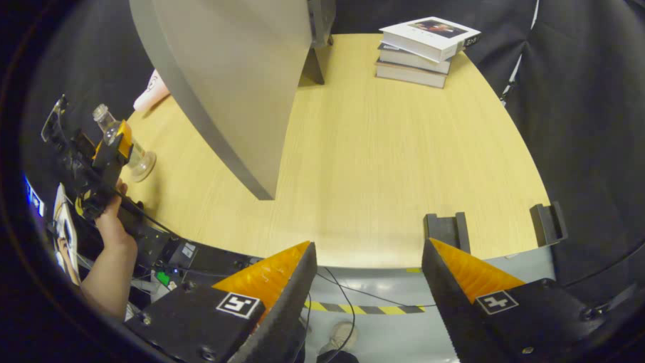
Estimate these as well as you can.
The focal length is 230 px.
i need the depth for the spot at pixel x=299, y=128
[inches] No need to be exact. Spell it out. fifteen inches
how far between the spot at pixel x=352, y=106 and the spot at pixel x=523, y=243
[inches] No need to be exact. Spell it out. fifteen inches
For the log: distance between the spot at pixel x=414, y=28 and the spot at pixel x=514, y=172 (inches)? No need to be exact. Spell it out. sixteen inches
Measure the straight-line distance from the spot at pixel x=299, y=128 to the spot at pixel x=404, y=259. [inches] No need to be exact. Spell it out. eleven inches
nearer the camera? the spot at pixel x=414, y=28 or the spot at pixel x=514, y=172 the spot at pixel x=514, y=172
Which is closer to where the photo was taken from, the spot at pixel x=523, y=243 or the spot at pixel x=352, y=106? the spot at pixel x=523, y=243
